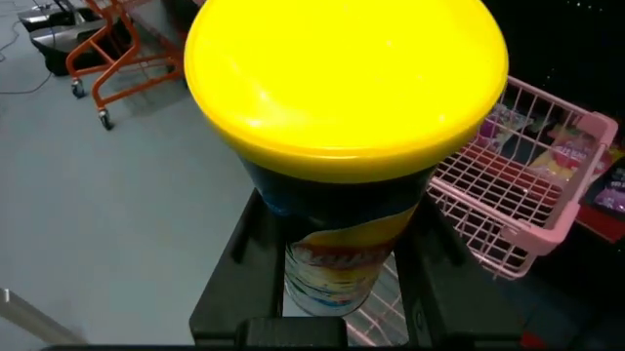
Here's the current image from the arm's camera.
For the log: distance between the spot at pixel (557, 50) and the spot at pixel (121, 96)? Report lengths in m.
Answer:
Approx. 1.82 m.
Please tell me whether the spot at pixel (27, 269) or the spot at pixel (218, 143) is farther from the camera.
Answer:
The spot at pixel (218, 143).
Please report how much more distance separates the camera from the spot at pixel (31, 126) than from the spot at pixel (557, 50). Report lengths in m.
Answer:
Approx. 0.87 m.
